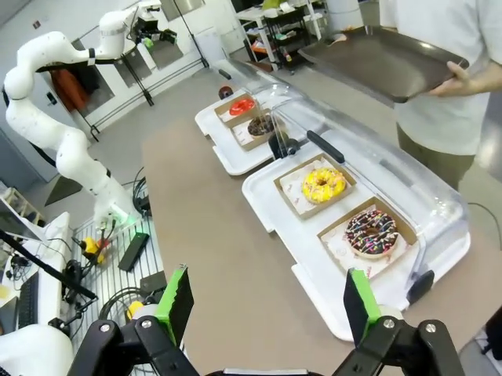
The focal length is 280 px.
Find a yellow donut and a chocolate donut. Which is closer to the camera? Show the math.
Yellow donut: at (325, 183), depth ≈ 60.6 cm
Chocolate donut: at (372, 233), depth ≈ 47.2 cm
Comparison: 47.2 < 60.6
Answer: chocolate donut
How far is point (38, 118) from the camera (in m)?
0.71
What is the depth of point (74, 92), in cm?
338.4
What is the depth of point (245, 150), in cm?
79.7
